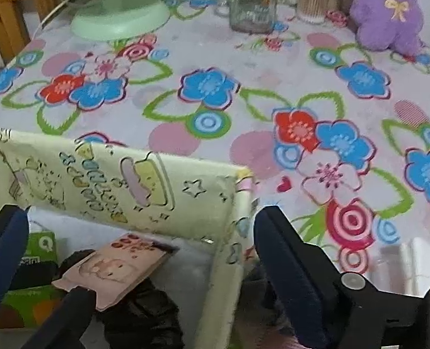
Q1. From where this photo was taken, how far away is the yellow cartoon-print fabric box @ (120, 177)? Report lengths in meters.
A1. 0.217

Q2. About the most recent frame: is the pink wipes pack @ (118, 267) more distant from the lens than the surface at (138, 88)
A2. nope

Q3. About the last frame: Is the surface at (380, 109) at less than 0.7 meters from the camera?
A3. yep

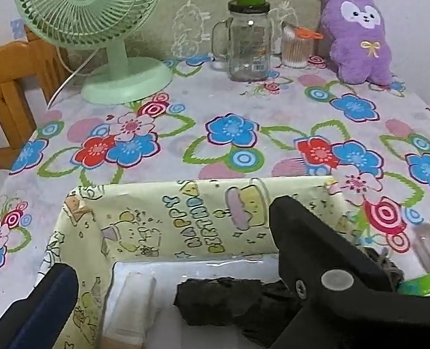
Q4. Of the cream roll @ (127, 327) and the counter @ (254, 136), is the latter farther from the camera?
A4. yep

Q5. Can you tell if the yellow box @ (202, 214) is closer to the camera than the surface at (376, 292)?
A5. nope

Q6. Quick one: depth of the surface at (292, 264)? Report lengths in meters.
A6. 0.080

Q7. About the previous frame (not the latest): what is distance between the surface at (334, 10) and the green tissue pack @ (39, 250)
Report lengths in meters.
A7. 0.623

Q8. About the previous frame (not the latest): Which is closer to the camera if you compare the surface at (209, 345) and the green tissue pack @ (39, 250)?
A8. surface at (209, 345)

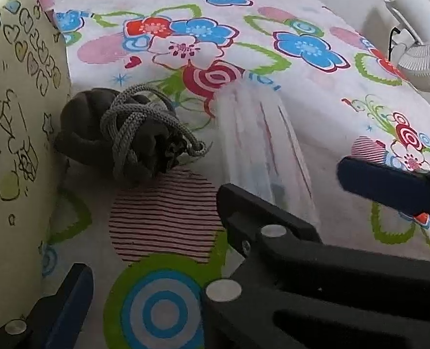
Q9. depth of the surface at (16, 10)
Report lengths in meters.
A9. 0.087

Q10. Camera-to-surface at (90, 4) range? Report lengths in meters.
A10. 0.346

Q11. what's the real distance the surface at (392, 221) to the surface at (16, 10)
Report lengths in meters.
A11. 0.219

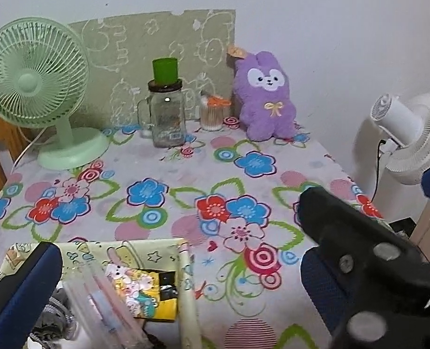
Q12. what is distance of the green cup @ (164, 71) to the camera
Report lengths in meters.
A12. 0.544

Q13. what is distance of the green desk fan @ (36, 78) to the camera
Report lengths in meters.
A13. 0.396

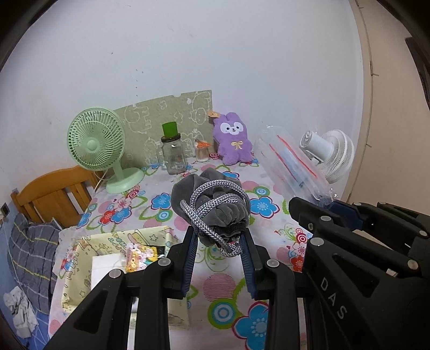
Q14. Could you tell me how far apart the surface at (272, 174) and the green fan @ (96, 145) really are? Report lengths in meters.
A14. 0.490

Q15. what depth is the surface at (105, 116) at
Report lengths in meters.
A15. 0.372

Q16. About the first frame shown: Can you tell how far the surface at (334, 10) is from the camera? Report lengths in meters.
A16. 0.578

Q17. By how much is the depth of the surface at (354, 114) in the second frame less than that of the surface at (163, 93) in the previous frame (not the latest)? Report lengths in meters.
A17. 0.092

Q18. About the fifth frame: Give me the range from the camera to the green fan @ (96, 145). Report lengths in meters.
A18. 0.392

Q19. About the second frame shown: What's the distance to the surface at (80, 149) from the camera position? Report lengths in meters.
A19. 0.420

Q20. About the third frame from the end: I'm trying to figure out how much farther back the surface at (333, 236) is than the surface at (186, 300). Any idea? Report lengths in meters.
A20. 0.028

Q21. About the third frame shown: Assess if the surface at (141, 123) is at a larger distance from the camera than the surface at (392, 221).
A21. nope

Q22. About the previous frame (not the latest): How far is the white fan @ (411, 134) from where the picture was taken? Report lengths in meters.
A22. 0.692

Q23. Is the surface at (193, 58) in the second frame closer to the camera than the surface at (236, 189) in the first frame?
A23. nope

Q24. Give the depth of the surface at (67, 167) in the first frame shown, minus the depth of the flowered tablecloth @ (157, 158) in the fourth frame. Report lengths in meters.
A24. -0.371

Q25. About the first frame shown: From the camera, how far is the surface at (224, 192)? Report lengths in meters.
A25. 0.212

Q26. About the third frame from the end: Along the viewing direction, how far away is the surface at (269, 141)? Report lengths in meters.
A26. 0.174

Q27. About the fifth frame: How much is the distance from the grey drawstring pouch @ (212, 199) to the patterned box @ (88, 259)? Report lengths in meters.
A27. 0.303

